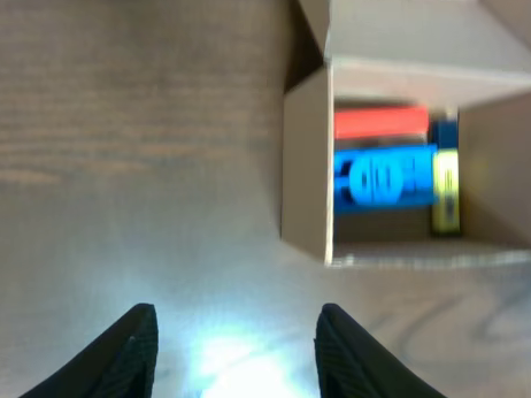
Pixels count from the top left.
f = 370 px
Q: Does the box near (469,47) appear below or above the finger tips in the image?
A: Above.
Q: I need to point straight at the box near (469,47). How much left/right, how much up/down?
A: Right by 7.3 inches, then up by 1.8 inches.
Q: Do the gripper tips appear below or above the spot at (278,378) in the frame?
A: Above.
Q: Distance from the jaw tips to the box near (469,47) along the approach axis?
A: 9.5 inches.
